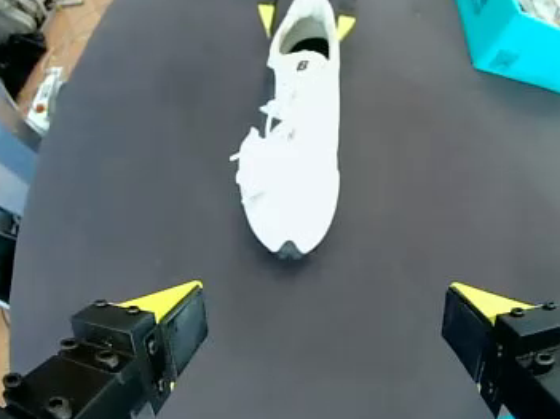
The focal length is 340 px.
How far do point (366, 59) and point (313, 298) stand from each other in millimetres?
335

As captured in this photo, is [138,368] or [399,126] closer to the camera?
[138,368]

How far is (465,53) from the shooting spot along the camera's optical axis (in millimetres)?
448

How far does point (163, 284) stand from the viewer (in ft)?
1.171

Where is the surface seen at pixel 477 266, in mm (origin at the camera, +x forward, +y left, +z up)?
(361, -241, -78)

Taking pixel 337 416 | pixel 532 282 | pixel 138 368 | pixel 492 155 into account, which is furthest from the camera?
pixel 492 155

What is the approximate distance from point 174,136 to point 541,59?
1.844ft

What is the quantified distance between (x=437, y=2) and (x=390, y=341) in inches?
22.50

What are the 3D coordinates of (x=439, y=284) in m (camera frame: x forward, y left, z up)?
(0.357, -0.183, -0.093)

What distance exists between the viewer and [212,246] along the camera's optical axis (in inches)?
14.54

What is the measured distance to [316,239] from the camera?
0.320 metres

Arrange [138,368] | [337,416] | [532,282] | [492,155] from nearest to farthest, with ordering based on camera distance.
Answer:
[138,368] → [337,416] → [532,282] → [492,155]

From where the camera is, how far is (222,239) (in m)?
0.371

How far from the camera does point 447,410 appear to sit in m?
0.315

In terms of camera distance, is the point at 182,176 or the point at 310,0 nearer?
the point at 310,0

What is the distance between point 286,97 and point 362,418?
1.178 feet

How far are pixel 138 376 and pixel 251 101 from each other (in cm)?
38.8

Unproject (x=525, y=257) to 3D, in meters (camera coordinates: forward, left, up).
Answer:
(0.361, -0.324, -0.076)

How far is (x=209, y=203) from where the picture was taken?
382 mm

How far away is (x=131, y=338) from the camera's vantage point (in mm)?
75

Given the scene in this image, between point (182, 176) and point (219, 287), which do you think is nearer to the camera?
point (219, 287)

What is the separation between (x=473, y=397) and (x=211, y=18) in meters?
0.650

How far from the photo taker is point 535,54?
367 mm
